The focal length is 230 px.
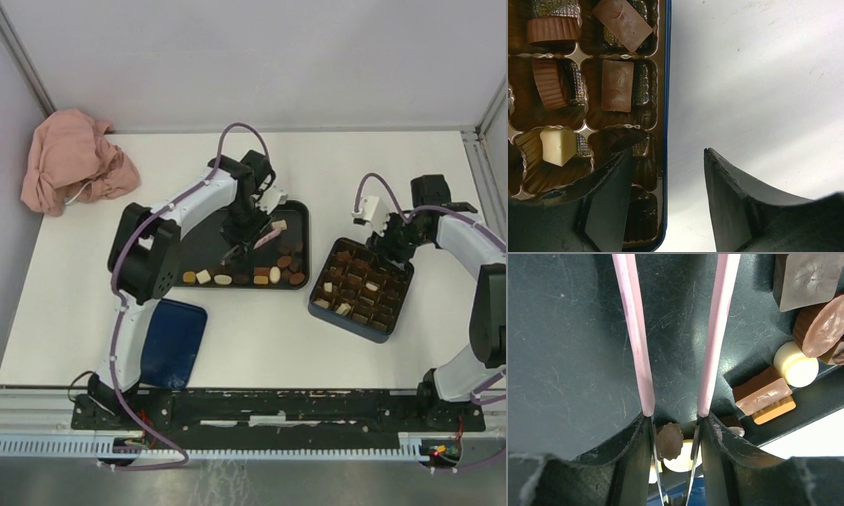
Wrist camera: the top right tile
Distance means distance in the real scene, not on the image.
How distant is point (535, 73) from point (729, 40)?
5.54 inches

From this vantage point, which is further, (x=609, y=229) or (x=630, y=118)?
(x=630, y=118)

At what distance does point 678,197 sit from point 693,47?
13.6 cm

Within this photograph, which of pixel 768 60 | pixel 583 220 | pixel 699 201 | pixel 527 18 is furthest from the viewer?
pixel 699 201

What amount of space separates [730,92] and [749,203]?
0.459ft

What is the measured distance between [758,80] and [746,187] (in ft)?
0.436

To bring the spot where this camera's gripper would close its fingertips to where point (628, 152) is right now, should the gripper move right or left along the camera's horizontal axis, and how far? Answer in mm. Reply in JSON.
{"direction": "left", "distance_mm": 22}

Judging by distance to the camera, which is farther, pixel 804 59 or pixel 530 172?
pixel 804 59

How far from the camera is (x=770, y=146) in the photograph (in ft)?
0.704

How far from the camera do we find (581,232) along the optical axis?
6.2 centimetres

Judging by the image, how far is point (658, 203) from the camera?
0.145 m

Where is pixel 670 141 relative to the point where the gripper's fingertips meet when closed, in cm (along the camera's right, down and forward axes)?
(0.0, -0.3, 4.9)

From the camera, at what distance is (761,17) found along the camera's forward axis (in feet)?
0.582

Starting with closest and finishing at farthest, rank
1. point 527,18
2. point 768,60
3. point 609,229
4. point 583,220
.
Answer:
point 583,220
point 609,229
point 527,18
point 768,60

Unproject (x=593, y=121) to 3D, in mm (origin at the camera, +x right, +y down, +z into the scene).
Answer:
(-54, -3, 146)

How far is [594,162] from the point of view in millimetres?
148

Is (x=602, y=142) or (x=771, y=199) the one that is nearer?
(x=771, y=199)

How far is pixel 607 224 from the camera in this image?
0.087 m

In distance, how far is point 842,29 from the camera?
0.621 ft

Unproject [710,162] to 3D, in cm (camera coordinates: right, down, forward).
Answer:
(1.8, 1.9, 12.3)

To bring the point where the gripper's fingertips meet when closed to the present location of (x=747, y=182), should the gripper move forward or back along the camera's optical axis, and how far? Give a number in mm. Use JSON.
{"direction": "back", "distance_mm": 60}

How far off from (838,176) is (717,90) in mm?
164

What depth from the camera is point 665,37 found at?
0.444 feet

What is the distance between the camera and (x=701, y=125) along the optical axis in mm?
198

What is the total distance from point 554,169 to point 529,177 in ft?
0.052

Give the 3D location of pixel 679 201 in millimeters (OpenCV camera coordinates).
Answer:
(3, 73, 219)

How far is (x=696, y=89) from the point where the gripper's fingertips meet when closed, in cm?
6.5
